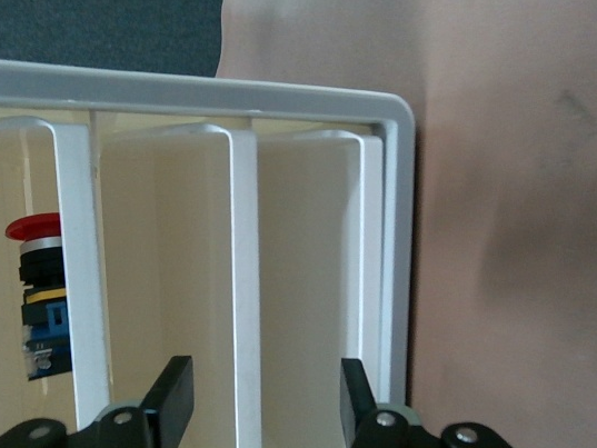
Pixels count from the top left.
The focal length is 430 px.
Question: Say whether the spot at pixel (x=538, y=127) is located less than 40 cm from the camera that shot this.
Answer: yep

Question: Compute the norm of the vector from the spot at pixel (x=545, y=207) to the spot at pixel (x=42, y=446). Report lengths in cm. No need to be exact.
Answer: 17

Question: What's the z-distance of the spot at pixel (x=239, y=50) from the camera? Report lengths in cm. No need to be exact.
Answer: 48

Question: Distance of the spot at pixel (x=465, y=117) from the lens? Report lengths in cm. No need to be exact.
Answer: 19

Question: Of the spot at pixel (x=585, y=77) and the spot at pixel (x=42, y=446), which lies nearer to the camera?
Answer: spot at pixel (x=42, y=446)

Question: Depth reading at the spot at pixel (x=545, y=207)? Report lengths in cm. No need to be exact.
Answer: 16

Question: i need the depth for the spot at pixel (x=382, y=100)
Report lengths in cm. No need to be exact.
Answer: 20

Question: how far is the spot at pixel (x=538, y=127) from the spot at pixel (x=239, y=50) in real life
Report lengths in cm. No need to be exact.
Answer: 39

